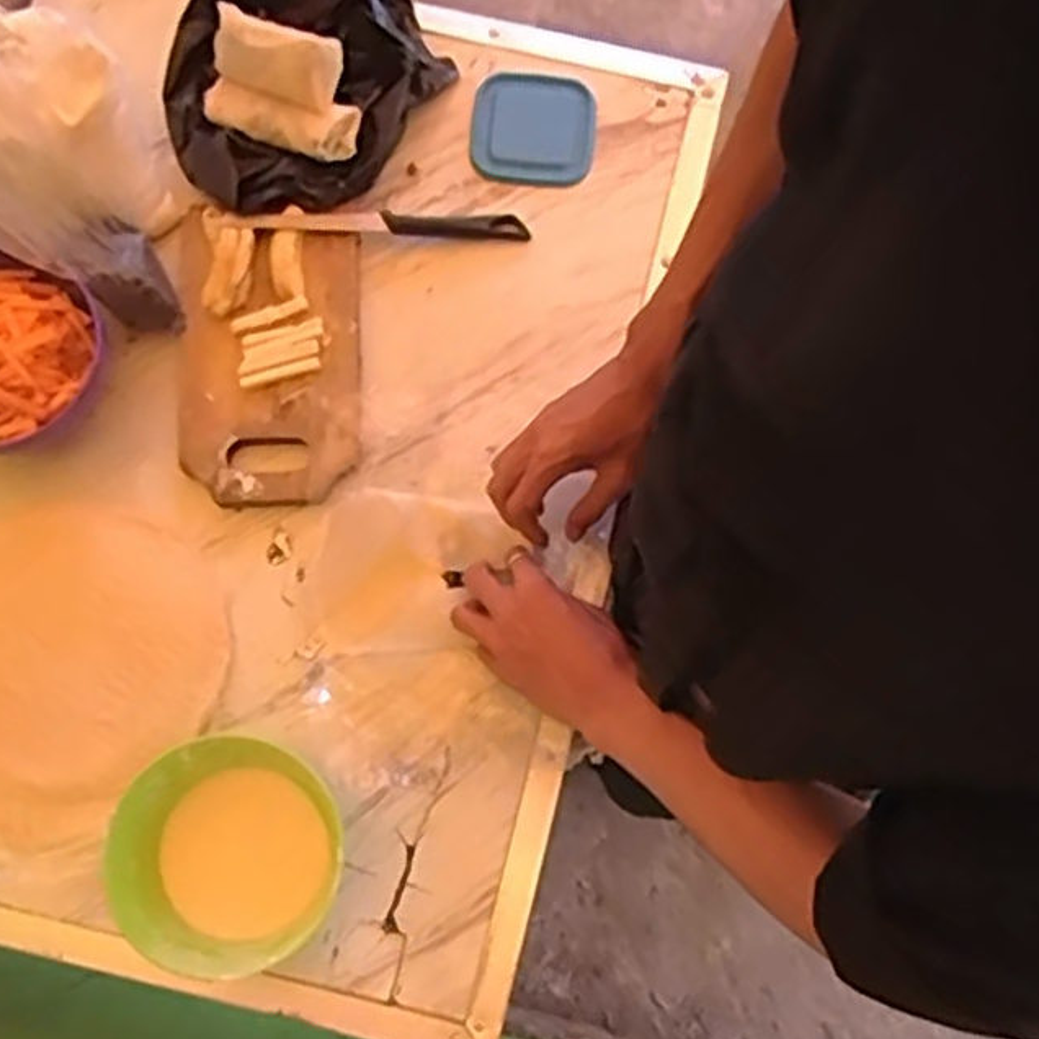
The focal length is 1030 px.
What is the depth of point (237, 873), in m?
0.659
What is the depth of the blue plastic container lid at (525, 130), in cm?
84.0
